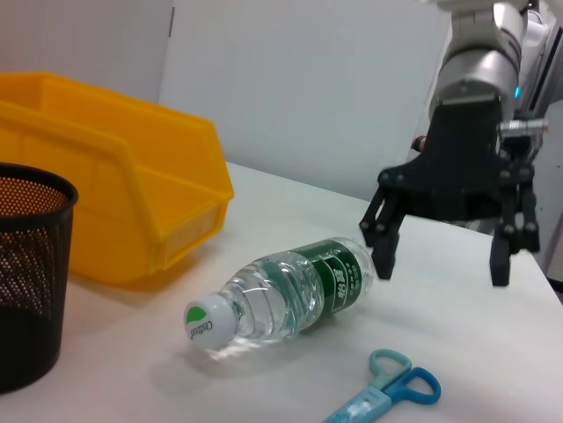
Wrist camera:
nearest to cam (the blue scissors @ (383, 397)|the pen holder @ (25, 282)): pen holder
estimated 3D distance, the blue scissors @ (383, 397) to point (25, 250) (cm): 23
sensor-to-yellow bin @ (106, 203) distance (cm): 38
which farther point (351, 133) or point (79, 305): point (351, 133)
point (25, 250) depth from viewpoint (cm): 27
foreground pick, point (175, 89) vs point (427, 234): point (427, 234)
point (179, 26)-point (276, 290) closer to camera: point (276, 290)
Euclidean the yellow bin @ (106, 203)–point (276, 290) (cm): 14
